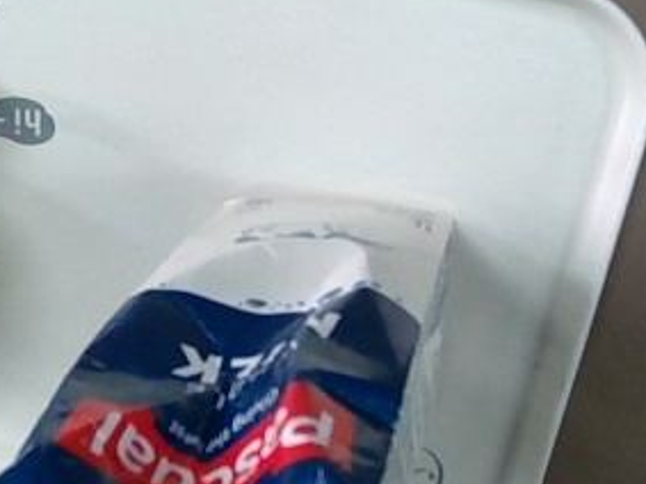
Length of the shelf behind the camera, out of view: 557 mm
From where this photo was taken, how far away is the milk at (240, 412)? Approx. 135 mm
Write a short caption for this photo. Crumpled Pascual carton on a white tray
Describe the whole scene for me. A crumpled blue and white carton with a red band lies on a white tray with a raised, rounded rim. The carton's lettering appears upside down, and a small grey shape with "hi" on it is printed on the tray at the left. A brownish surface shows beyond the tray on the right.
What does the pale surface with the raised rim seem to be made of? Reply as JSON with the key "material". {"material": "plastic"}
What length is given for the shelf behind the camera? 557 mm
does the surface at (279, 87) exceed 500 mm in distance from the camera Nope
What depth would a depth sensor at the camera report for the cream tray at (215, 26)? Approx. 289 mm
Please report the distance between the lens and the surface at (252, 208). Approx. 289 mm
